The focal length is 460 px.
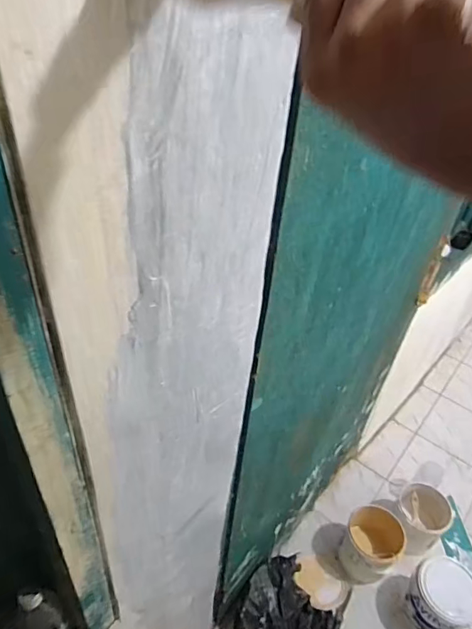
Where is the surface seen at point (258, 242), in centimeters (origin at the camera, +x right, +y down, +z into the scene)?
(2.4, -7.5, 47.7)

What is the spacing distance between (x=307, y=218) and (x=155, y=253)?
261 mm

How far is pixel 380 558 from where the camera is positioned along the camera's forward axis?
58.92 inches

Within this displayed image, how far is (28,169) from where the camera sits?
26.9 cm

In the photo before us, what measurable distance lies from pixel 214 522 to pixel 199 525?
0.058 m

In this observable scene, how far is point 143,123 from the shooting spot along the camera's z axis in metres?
0.306

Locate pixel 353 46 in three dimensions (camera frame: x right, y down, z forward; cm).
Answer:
(4.9, -11.1, 19.1)

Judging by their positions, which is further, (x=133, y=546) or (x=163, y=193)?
(x=133, y=546)

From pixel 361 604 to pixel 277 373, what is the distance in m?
1.211

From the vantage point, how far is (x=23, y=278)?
0.307 meters

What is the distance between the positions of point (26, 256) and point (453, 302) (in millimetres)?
2261

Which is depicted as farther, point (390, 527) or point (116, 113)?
point (390, 527)

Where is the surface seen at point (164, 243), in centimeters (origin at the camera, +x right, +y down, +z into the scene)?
(-5.9, -5.9, 37.8)

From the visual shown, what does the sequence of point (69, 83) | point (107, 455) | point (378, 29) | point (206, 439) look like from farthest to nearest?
1. point (206, 439)
2. point (107, 455)
3. point (69, 83)
4. point (378, 29)

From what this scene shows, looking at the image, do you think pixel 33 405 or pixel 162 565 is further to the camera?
pixel 162 565

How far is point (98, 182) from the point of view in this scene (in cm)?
30.6

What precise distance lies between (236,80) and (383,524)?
1585mm

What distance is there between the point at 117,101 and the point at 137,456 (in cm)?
38.1

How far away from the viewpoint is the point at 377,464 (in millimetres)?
1972

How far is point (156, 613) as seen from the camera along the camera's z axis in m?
0.888

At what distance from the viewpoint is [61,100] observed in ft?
0.856

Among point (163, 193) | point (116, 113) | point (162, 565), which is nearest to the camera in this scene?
point (116, 113)

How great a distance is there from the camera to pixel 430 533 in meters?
1.592
